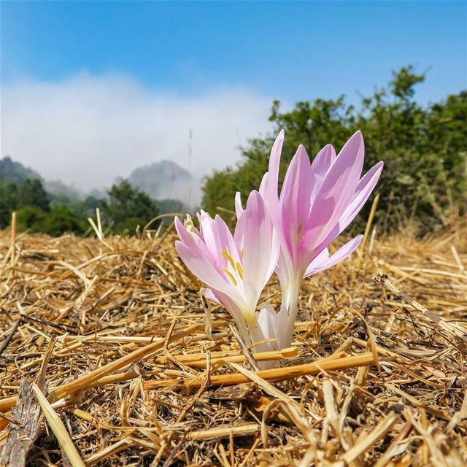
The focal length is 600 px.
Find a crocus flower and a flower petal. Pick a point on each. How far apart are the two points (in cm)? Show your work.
Crocus flower: pixel (313, 214), depth ~ 26.7 cm
Flower petal: pixel (335, 193), depth ~ 26.6 cm
Difference in the image plane ~ 1.4 cm
Depth difference = 26.7 - 26.6 = 0.1 cm
Distance = sqrt(difference in the image plane**2 + depth difference**2) = sqrt(1.4**2 + 0.1**2) = 1.4 cm
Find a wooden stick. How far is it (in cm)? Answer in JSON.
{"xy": [271, 373], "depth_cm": 25.5}
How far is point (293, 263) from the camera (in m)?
0.28
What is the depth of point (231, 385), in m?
0.27
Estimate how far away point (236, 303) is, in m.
0.27
